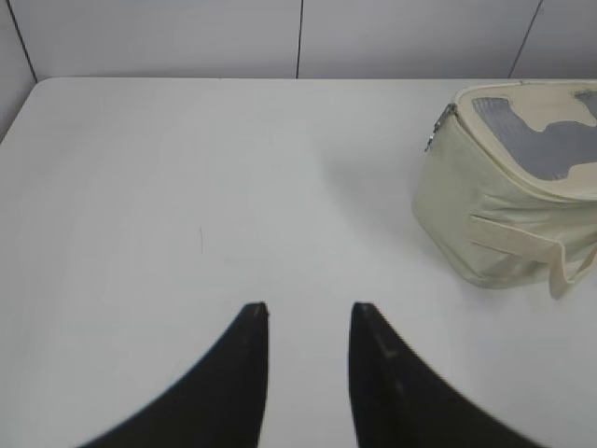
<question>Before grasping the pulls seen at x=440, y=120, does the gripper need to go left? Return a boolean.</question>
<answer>False</answer>
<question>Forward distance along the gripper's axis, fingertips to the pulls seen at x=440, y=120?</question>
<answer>332 mm</answer>
